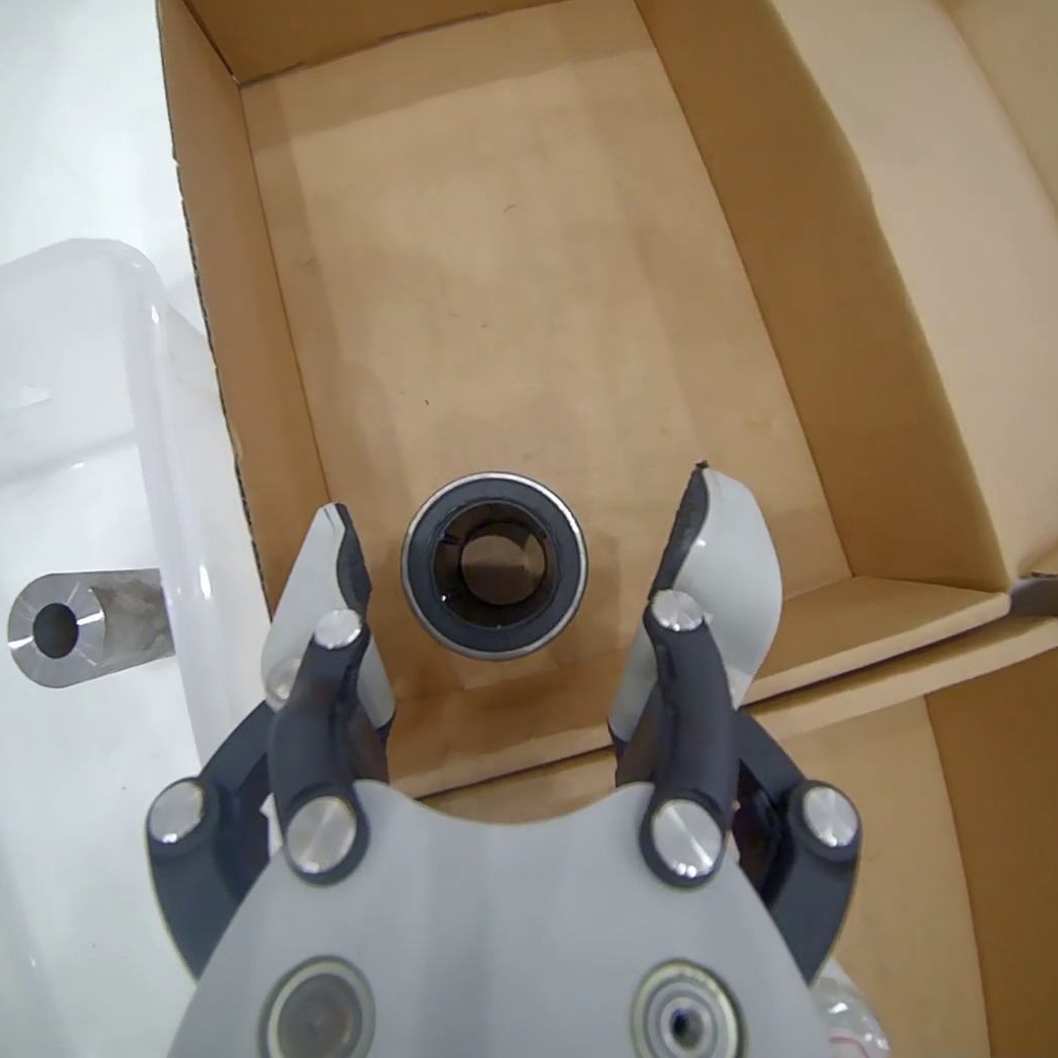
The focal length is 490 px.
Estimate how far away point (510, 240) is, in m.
0.214
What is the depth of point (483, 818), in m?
0.129
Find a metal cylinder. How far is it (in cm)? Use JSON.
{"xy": [87, 625], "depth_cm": 15.2}
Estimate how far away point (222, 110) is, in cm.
19.8
